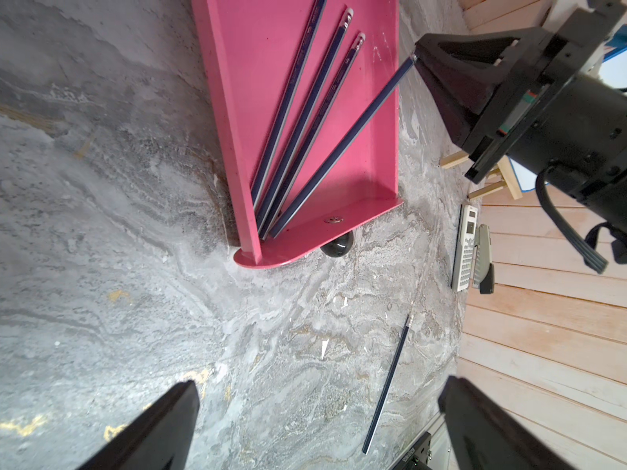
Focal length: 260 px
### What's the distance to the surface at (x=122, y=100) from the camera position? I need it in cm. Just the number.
13.4

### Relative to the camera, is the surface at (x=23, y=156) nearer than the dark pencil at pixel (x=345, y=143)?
yes

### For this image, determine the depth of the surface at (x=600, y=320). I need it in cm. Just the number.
52.4

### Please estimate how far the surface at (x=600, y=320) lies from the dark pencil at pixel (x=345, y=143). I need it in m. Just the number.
0.697

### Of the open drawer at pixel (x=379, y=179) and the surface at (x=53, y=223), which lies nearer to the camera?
surface at (x=53, y=223)

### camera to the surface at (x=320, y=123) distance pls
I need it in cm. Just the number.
20.8

